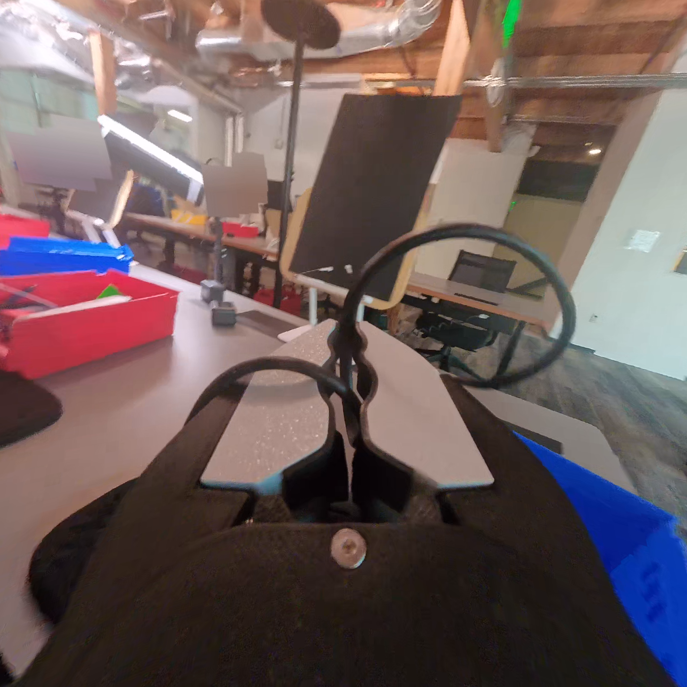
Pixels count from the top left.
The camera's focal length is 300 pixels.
what is distance of pixel (231,285) to the camera
Tell me briefly. The camera is 3030 millimeters from pixel (231,285).
What distance is pixel (336,293) from the camera at? Tell me briefly. Maybe 707 millimeters.
Is pixel (10,425) less than 200 millimeters out from the lens? No
